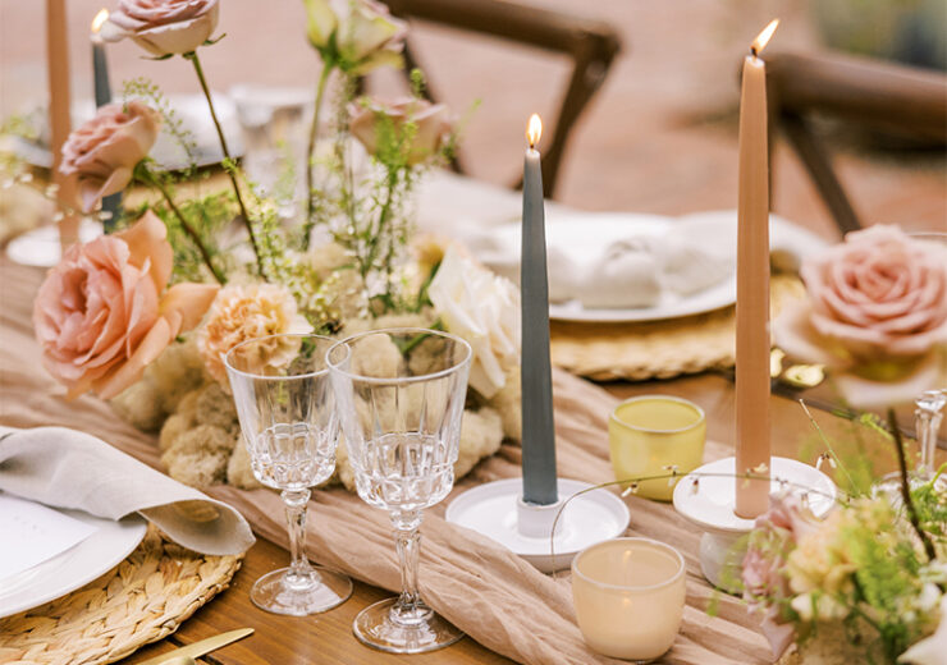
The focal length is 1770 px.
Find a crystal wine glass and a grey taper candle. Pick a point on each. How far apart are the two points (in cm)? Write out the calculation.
Crystal wine glass: at (401, 457), depth ≈ 98.0 cm
Grey taper candle: at (535, 338), depth ≈ 103.5 cm
Gap in the image plane ≈ 10.1 cm
Depth gap = 103.5 − 98.0 = 5.5 cm
Straight-line distance = √(gap in the image plane² + depth gap²) = √(10.1² + 5.5²) = 11.5 cm
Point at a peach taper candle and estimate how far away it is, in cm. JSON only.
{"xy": [751, 284], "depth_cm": 95.3}
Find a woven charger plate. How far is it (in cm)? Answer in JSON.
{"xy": [657, 342], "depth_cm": 135.8}
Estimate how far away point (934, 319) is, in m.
0.792
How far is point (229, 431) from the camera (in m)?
1.167
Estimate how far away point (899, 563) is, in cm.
84.7
